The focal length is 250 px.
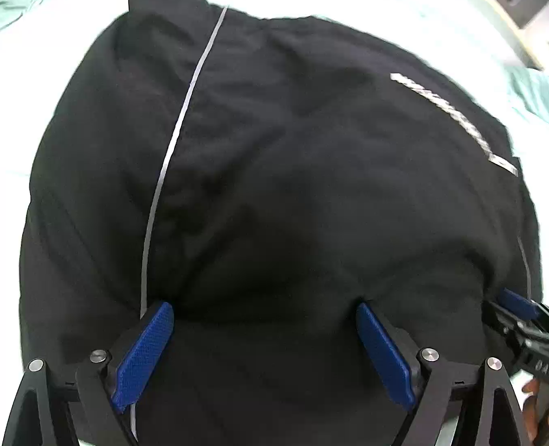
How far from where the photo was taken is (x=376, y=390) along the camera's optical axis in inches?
4.03

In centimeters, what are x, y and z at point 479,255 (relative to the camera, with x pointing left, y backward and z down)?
(-13.1, -12.0, 1.9)

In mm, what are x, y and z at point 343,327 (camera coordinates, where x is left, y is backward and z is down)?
(-34, -113, 51)

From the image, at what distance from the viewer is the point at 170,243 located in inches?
4.49

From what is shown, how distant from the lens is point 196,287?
112mm

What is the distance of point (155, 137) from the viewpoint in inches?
4.89

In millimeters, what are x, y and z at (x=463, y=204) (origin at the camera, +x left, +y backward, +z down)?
(-118, -124, -13)

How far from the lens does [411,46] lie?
0.775 feet

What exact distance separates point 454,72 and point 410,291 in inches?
13.25

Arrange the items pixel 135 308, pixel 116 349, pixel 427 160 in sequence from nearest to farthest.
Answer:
pixel 116 349 < pixel 135 308 < pixel 427 160

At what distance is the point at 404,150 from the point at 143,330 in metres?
0.16

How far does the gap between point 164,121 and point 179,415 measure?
0.16 metres

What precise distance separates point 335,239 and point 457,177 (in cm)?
9.8

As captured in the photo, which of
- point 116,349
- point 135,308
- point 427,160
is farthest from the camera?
point 427,160

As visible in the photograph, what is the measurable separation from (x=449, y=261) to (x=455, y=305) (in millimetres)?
27

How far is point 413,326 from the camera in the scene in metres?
0.11

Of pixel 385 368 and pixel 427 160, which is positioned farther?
pixel 427 160

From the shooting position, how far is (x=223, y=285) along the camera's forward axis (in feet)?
0.37

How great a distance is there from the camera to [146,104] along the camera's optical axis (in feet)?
0.42

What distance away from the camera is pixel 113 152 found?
0.11 metres

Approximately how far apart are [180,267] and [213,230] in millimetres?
24

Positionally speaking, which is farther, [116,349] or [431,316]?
[431,316]

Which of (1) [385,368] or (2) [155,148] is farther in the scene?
(2) [155,148]
